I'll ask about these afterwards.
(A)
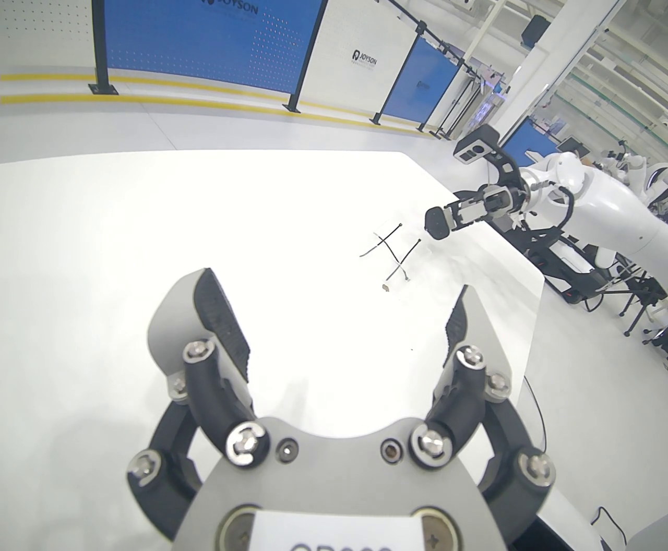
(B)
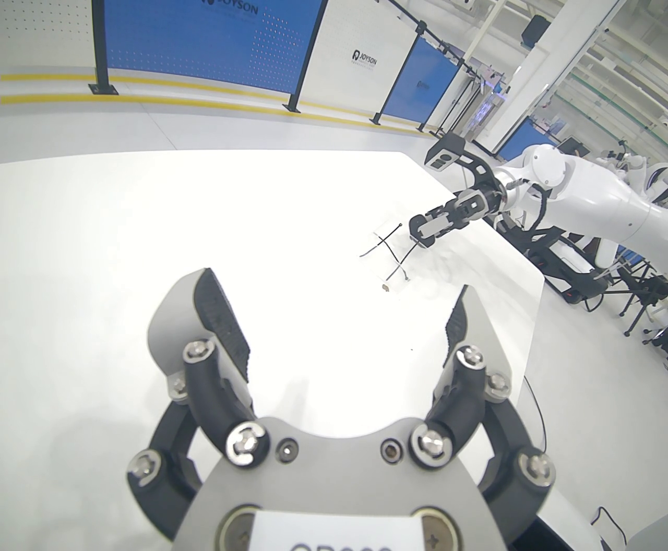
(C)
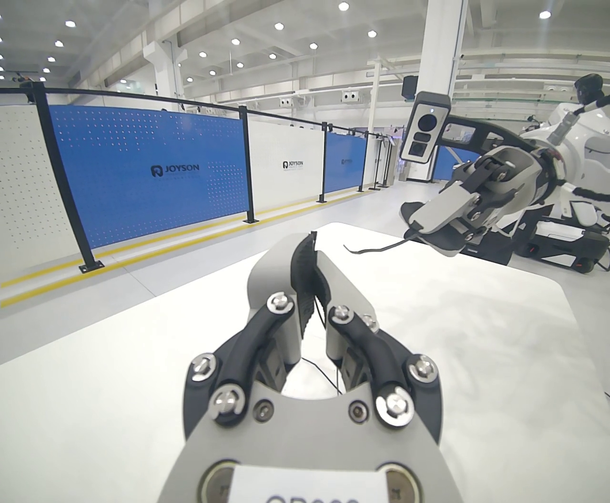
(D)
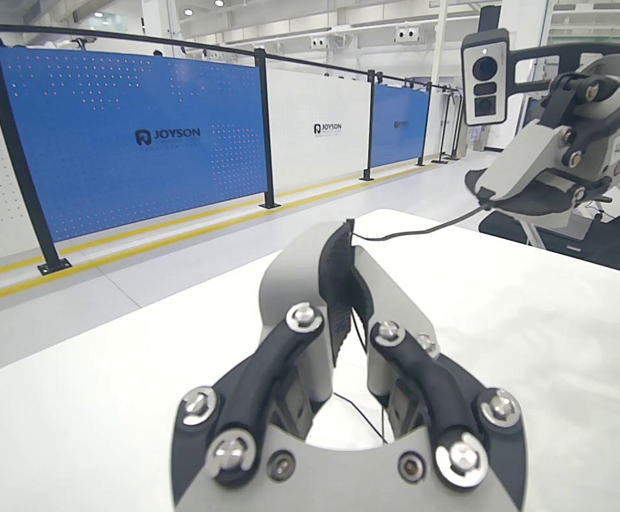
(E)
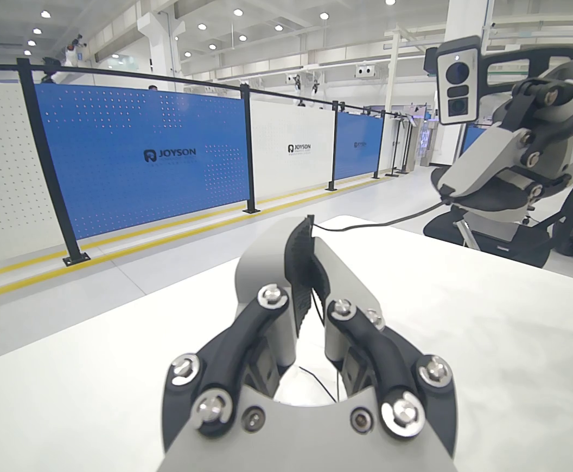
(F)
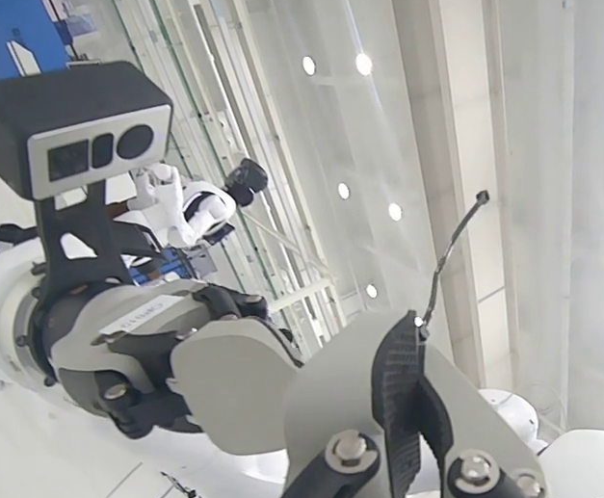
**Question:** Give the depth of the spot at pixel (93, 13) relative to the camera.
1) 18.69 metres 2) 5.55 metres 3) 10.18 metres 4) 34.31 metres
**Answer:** 2

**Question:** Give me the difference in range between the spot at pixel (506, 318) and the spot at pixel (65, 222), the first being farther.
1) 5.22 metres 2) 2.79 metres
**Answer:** 1

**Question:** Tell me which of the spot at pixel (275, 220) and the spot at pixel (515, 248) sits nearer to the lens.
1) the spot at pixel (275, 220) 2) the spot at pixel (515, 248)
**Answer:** 2

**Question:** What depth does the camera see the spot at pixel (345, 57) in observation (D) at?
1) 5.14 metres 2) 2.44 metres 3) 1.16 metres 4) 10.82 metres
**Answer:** 1

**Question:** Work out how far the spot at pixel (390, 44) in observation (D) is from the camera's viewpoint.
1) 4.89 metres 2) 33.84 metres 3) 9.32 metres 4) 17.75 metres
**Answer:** 1

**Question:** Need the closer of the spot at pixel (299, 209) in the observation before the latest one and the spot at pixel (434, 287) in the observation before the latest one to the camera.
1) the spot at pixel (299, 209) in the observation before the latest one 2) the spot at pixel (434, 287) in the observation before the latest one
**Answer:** 2

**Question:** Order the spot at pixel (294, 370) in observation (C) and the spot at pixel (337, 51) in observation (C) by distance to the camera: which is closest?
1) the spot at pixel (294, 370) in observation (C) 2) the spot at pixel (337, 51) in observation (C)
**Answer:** 1

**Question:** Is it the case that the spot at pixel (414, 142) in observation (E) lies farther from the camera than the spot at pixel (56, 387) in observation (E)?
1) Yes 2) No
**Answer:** 1

